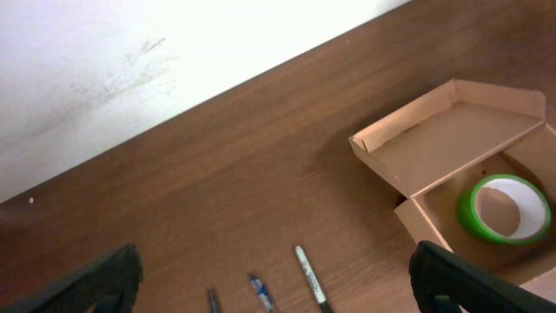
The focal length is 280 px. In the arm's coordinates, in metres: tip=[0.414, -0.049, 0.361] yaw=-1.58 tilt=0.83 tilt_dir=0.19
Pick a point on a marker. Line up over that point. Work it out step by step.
Marker: at (309, 274)
Spot straight below the gripper: (326, 260)
Gap right in the picture ~ -0.025 m
Gap up in the picture ~ -0.019 m
Picture right, in the arm's axes = (cos(yaw), sin(yaw)) = (cos(-1.58), sin(-1.58)) = (-0.009, -1.000)
Picture up, in the arm's axes = (-sin(yaw), cos(yaw)) = (1.000, -0.009)
Move = gap right * picture right + gap up * picture up = -0.025 * (-0.009, -1.000) + (-0.019) * (1.000, -0.009) = (-0.019, 0.025) m
New position = tip + move = (0.414, -0.049) + (-0.019, 0.025) = (0.395, -0.024) m
Length of the move = sqrt((-0.019)**2 + 0.025**2) = 0.031 m
Lined up to begin with (within 0.02 m)? 0.031 >= 0.02, so no
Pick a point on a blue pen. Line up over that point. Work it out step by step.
Blue pen: at (263, 295)
Spot straight below the gripper: (326, 260)
Gap right in the picture ~ -0.097 m
Gap up in the picture ~ -0.051 m
Picture right, in the arm's axes = (cos(yaw), sin(yaw)) = (cos(-1.58), sin(-1.58)) = (-0.009, -1.000)
Picture up, in the arm's axes = (-sin(yaw), cos(yaw)) = (1.000, -0.009)
Move = gap right * picture right + gap up * picture up = -0.097 * (-0.009, -1.000) + (-0.051) * (1.000, -0.009) = (-0.050, 0.097) m
New position = tip + move = (0.414, -0.049) + (-0.050, 0.097) = (0.364, 0.048) m
Length of the move = sqrt((-0.050)**2 + 0.097**2) = 0.109 m
Lined up to begin with (within 0.02 m)? 0.109 >= 0.02, so no
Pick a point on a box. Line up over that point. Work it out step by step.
Box: at (470, 133)
Spot straight below the gripper: (326, 260)
Gap right in the picture ~ 0.207 m
Gap up in the picture ~ 0.164 m
Picture right, in the arm's axes = (cos(yaw), sin(yaw)) = (cos(-1.58), sin(-1.58)) = (-0.009, -1.000)
Picture up, in the arm's axes = (-sin(yaw), cos(yaw)) = (1.000, -0.009)
Move = gap right * picture right + gap up * picture up = 0.207 * (-0.009, -1.000) + 0.164 * (1.000, -0.009) = (0.162, -0.208) m
New position = tip + move = (0.414, -0.049) + (0.162, -0.208) = (0.576, -0.257) m
Length of the move = sqrt(0.162**2 + (-0.208)**2) = 0.264 m
Lined up to begin with (within 0.02 m)? 0.264 >= 0.02, so no
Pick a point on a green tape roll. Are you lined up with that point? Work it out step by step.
Green tape roll: at (530, 200)
Spot straight below the gripper: (326, 260)
Gap right in the picture ~ 0.277 m
Gap up in the picture ~ 0.079 m
Picture right, in the arm's axes = (cos(yaw), sin(yaw)) = (cos(-1.58), sin(-1.58)) = (-0.009, -1.000)
Picture up, in the arm's axes = (-sin(yaw), cos(yaw)) = (1.000, -0.009)
Move = gap right * picture right + gap up * picture up = 0.277 * (-0.009, -1.000) + 0.079 * (1.000, -0.009) = (0.077, -0.278) m
New position = tip + move = (0.414, -0.049) + (0.077, -0.278) = (0.491, -0.327) m
Length of the move = sqrt(0.077**2 + (-0.278)**2) = 0.288 m
Lined up (within 0.02 m)? 0.288 >= 0.02, so no
